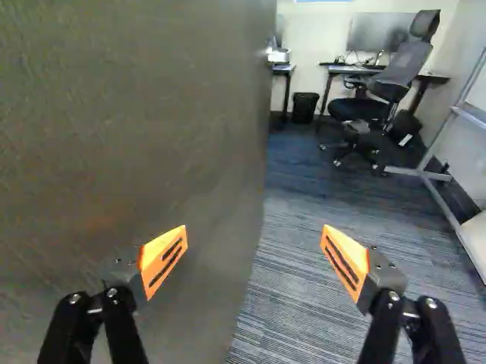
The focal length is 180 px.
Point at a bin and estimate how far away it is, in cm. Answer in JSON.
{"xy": [305, 106], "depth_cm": 262.7}
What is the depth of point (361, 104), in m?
1.675
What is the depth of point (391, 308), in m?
0.095
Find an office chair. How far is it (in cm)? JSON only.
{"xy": [371, 101], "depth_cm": 168.4}
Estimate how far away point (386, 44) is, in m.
2.036
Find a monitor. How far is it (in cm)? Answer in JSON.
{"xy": [376, 31], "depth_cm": 199.4}
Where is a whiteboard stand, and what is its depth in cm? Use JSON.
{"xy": [438, 196], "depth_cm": 133.1}
